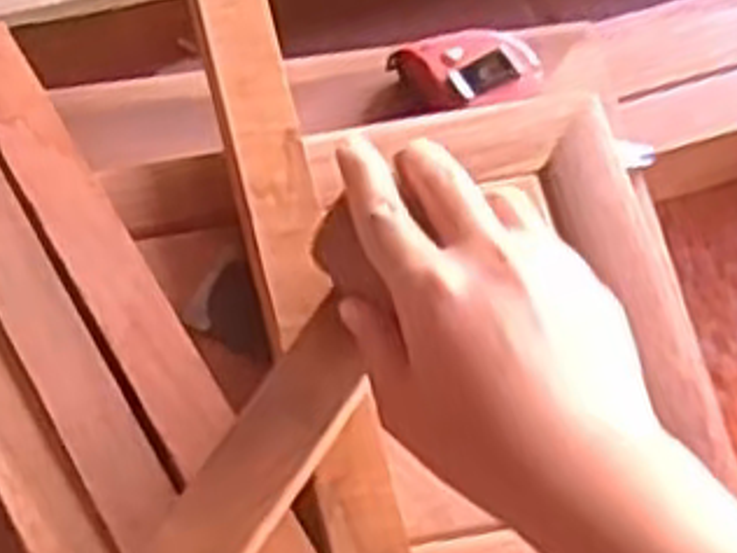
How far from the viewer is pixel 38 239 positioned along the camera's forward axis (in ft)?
1.95

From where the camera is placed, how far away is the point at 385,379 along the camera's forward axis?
0.50 metres

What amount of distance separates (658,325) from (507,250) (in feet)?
0.54

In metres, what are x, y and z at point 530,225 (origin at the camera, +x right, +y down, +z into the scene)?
(0.055, -0.018, 0.518)

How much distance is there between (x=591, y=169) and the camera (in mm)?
678

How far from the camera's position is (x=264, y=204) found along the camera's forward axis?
0.61 meters

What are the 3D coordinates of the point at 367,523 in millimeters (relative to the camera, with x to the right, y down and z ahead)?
(-1, 98, 559)

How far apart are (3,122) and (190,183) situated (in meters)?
0.09

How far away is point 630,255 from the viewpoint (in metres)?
0.65

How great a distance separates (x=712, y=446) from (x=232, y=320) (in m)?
0.21

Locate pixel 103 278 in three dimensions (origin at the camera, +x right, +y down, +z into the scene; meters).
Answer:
(-0.112, 0.001, 0.586)

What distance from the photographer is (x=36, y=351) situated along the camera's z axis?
57.0 cm

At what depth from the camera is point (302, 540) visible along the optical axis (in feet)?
1.79

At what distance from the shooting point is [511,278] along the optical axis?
19.07 inches

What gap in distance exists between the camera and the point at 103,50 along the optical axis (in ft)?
4.22
